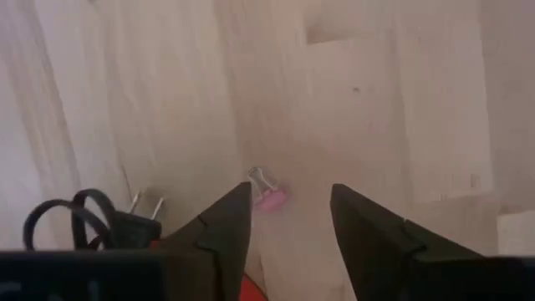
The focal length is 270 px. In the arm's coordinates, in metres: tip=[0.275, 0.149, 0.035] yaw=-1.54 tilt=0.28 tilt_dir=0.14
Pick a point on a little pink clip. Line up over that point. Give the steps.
Little pink clip: at (269, 197)
Where the gripper would land: (288, 176)
Gap right in the image ~ -0.010 m
Gap up in the image ~ -0.013 m
Image right, in the arm's axes = (cos(yaw), sin(yaw)) = (cos(-1.54), sin(-1.54)) = (0.031, -1.000)
Image up, in the arm's axes = (-sin(yaw), cos(yaw)) = (1.000, 0.031)
Move = gap right * image right + gap up * image up = -0.010 * (0.031, -1.000) + (-0.013) * (1.000, 0.031) = (-0.013, 0.010) m
New position = tip + move = (0.275, 0.149) + (-0.013, 0.010) = (0.262, 0.159) m
Length of the move = sqrt((-0.013)**2 + 0.010**2) = 0.016 m
Lined up before the move (within 0.02 m)? 0.016 < 0.02, so yes
